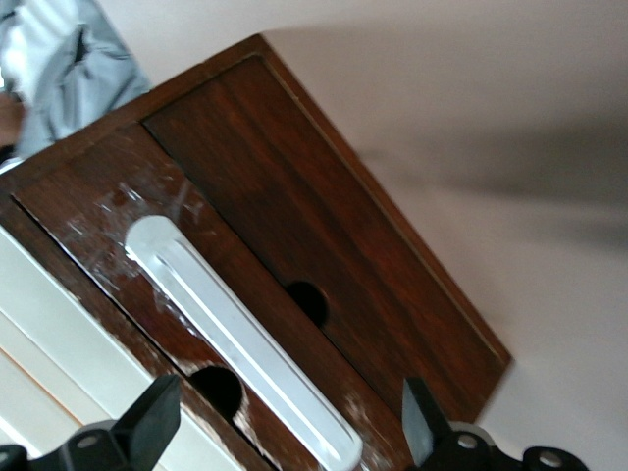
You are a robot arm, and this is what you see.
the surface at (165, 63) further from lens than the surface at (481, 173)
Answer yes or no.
yes
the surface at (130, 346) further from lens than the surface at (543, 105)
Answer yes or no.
yes
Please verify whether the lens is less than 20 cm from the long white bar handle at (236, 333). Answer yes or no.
no
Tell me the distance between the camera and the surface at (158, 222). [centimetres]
23.1 cm
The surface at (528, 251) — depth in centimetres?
26.2 cm
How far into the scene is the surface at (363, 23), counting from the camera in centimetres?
23.5 cm
